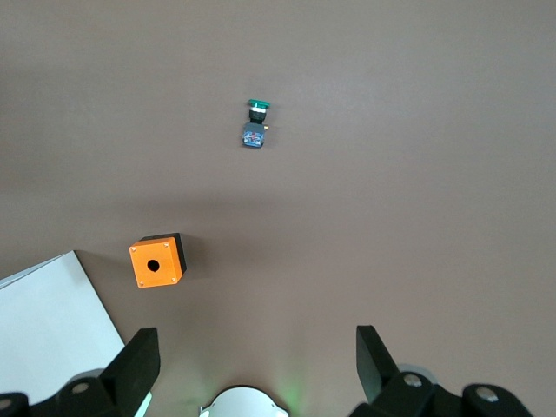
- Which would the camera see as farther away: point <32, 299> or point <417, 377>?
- Point <32, 299>
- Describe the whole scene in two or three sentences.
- A plain grey-beige surface holds an orange and black box with a dark round hole in its face, and a small part with a green top and a blue lower section. A flat white object comes in from the left edge. Black gripper fingers and a rounded white part show along the bottom.
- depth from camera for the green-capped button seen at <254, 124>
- 574 mm
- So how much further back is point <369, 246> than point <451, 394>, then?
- 537 mm
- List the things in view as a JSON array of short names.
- ["orange and black box", "small part with a green top", "flat white object", "black gripper fingers", "rounded white part", "grey-beige surface"]
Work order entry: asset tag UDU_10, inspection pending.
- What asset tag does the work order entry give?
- UDU_10
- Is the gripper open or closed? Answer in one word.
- Open
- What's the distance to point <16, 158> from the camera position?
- 612 mm
